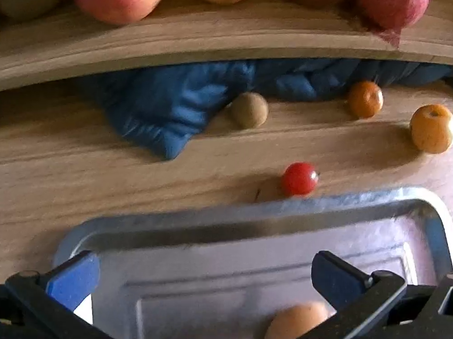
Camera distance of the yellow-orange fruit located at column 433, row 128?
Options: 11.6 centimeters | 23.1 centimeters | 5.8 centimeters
23.1 centimeters
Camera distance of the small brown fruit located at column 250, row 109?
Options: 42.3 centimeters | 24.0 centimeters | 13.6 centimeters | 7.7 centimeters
24.0 centimeters
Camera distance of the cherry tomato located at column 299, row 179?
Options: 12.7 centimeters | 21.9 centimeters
21.9 centimeters
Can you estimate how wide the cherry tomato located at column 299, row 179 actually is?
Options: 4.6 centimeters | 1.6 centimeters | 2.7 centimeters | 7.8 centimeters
2.7 centimeters
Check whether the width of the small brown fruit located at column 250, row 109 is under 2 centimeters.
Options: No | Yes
No
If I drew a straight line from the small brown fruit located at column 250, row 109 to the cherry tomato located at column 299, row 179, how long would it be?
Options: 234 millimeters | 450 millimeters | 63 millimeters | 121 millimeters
63 millimeters
